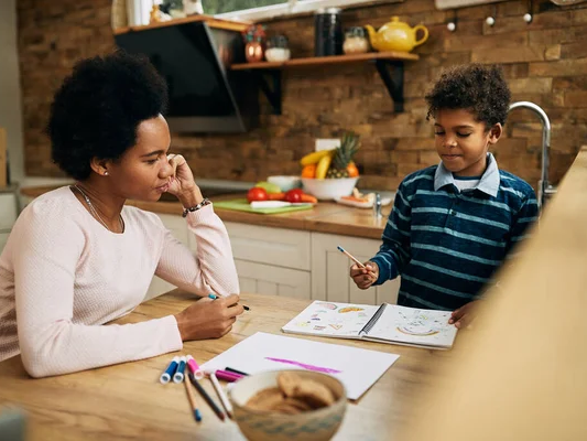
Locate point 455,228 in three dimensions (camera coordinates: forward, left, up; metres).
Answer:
(1.70, -0.44, -0.02)

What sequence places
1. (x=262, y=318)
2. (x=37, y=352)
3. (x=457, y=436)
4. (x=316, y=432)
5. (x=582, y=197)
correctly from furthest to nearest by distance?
(x=262, y=318) > (x=37, y=352) > (x=582, y=197) > (x=316, y=432) > (x=457, y=436)

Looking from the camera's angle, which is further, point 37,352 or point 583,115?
point 583,115

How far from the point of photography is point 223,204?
289 centimetres

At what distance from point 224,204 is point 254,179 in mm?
700

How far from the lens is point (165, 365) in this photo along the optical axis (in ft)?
3.65

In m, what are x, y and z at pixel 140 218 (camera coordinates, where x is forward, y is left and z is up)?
(1.52, 0.38, 0.00)

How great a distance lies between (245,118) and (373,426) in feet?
8.91

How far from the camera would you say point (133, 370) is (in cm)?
109

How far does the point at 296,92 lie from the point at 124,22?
1.29 meters

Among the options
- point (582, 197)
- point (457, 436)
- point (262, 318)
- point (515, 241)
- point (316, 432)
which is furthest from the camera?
point (515, 241)

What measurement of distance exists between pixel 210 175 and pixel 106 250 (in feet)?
8.09

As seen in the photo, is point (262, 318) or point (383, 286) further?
point (383, 286)

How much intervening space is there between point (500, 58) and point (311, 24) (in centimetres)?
102

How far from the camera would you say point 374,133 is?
3058mm

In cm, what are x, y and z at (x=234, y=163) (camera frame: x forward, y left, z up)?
(365, 35, 33)

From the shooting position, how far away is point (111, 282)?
1.33 metres

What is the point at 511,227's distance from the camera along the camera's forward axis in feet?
5.43

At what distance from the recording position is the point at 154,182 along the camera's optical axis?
1.40 metres

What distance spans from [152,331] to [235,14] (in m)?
2.79

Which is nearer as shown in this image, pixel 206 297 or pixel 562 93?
pixel 206 297

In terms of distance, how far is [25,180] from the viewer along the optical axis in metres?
4.88

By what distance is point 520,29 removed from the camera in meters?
2.57
